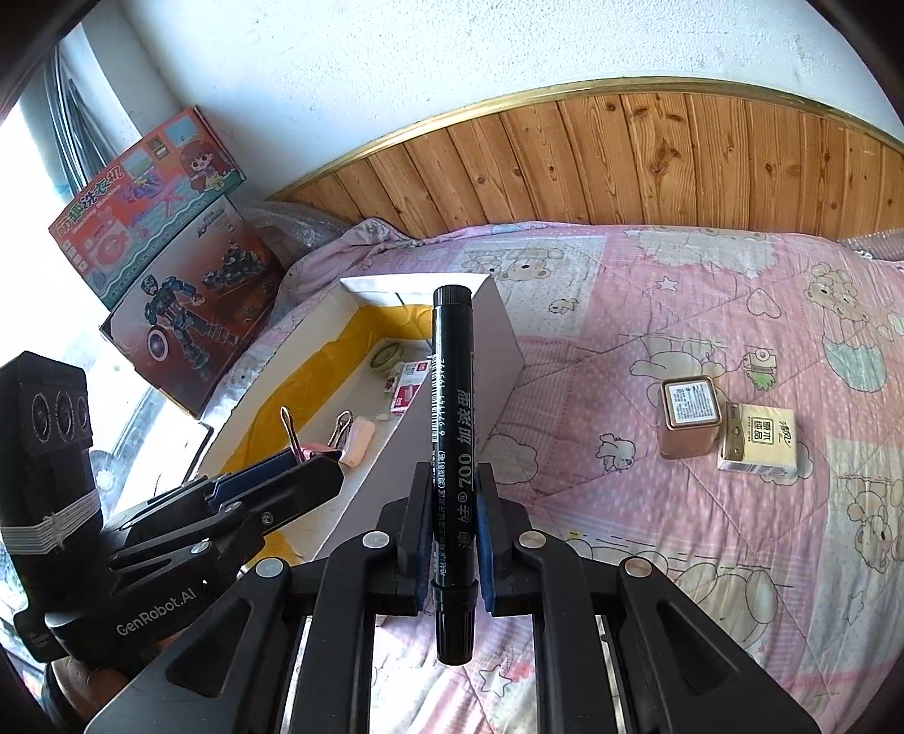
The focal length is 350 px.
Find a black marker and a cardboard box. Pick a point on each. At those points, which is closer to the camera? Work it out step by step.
Black marker: pixel (453, 584), depth: about 9.8 cm
Cardboard box: pixel (362, 314), depth: about 45.0 cm
Compare the depths: 9.8 < 45.0
Closer to the camera: black marker
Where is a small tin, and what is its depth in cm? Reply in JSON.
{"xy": [689, 403], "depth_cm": 21.7}
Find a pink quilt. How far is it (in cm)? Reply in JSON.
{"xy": [717, 526], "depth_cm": 19.2}
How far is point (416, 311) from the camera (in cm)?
38.8
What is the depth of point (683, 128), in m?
0.291
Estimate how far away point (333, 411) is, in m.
0.442
